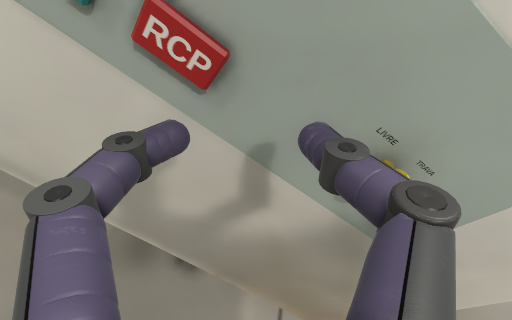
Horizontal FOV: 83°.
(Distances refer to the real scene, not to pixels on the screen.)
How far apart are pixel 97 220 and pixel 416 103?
16.6cm

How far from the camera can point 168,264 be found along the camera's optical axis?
835mm

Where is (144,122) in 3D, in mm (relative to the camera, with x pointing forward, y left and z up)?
(213, 82, 28)

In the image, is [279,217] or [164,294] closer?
[279,217]

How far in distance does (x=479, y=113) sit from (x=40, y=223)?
0.205 m

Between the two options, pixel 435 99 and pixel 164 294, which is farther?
pixel 164 294

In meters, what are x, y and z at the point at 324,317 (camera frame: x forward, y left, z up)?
(0.390, -0.092, -0.212)

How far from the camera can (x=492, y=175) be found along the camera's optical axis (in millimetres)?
188

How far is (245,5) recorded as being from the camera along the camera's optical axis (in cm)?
14.6

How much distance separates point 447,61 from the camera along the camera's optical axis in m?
0.146

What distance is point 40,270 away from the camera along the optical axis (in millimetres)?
64

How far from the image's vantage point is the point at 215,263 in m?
0.342

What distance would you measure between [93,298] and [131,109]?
0.555 ft

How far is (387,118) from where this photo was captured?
174mm

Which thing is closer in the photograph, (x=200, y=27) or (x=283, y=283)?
(x=200, y=27)

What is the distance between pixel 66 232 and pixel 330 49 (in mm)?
141

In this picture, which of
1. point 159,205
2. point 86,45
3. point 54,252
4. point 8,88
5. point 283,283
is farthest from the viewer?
point 283,283

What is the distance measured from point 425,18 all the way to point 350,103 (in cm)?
5.4

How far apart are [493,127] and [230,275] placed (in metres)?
0.300

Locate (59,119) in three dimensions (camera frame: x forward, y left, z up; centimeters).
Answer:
(22.7, 15.4, 3.2)

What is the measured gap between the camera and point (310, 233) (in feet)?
0.880

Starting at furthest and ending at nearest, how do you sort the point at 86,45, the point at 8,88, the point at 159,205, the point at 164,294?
the point at 164,294 → the point at 159,205 → the point at 8,88 → the point at 86,45

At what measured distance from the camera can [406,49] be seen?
0.146 meters
